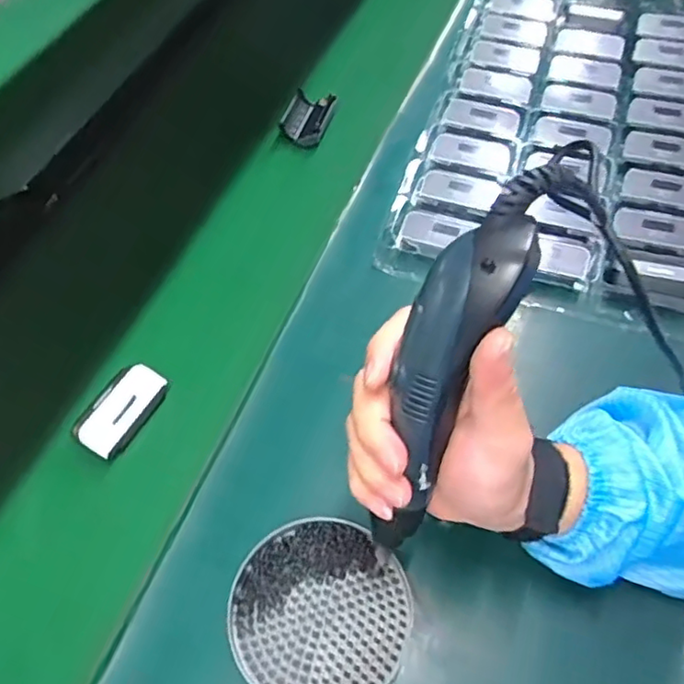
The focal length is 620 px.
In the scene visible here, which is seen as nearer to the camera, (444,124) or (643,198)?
(643,198)

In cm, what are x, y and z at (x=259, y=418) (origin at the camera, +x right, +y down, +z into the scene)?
(-6.2, 5.7, 46.0)

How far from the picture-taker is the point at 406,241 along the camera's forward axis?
1.826ft

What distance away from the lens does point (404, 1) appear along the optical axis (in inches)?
37.81

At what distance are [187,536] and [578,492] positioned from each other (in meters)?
0.251

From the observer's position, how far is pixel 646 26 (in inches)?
28.75

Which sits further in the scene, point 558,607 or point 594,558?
point 558,607

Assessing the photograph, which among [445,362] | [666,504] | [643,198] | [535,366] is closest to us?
[445,362]

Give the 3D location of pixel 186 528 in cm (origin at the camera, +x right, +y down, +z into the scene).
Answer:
(-10.5, 12.6, 41.5)

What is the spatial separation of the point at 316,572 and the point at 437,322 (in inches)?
8.29

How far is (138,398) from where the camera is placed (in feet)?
1.585

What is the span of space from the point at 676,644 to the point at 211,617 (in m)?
0.295

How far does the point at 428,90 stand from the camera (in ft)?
2.262

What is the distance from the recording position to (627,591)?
0.408 metres

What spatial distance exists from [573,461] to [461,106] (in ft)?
1.449

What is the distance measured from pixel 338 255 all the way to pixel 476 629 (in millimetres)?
327

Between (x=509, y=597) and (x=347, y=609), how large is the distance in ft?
0.376

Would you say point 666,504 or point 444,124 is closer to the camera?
point 666,504

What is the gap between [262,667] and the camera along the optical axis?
0.373m

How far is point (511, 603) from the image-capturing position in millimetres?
419

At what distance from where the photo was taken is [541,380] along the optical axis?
51.0 cm

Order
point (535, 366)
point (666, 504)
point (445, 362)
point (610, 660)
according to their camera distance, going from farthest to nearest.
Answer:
point (535, 366) > point (610, 660) > point (666, 504) > point (445, 362)

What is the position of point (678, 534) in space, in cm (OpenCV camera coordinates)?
(19.7, 11.3, 36.0)
